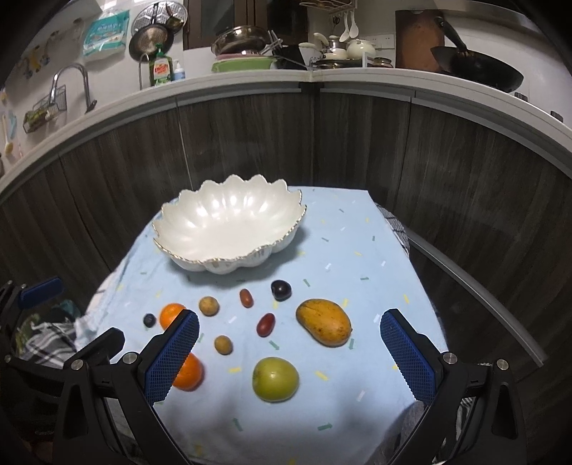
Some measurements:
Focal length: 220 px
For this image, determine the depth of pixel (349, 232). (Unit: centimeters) roughly 41.9 cm
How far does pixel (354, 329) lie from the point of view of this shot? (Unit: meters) roughly 0.259 m
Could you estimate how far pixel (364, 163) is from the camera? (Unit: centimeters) roughly 56.3 cm
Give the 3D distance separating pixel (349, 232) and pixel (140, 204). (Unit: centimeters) roughly 59.7 cm
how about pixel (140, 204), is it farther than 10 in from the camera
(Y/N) Y
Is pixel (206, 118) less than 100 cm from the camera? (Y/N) Y
